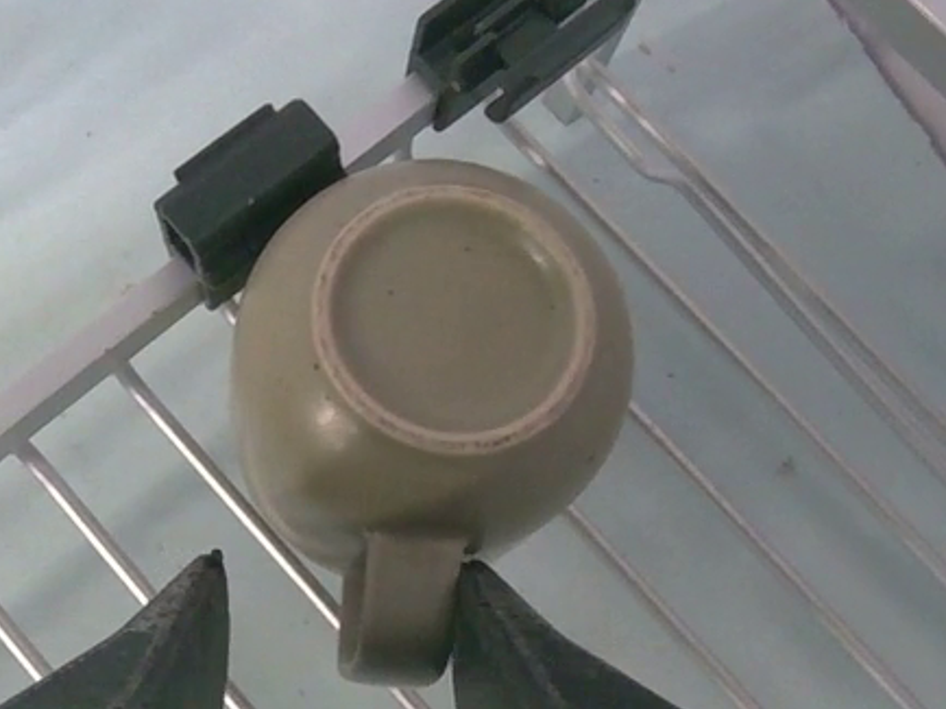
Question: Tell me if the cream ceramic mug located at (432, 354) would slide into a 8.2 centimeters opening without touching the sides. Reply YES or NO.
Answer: YES

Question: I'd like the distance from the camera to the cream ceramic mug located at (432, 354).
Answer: I'd estimate 13.0 centimeters.

